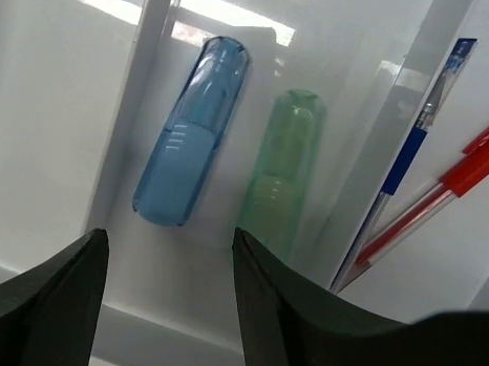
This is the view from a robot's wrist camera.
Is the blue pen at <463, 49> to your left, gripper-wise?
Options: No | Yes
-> No
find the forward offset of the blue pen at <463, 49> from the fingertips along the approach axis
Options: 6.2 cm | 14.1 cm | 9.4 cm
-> 6.2 cm
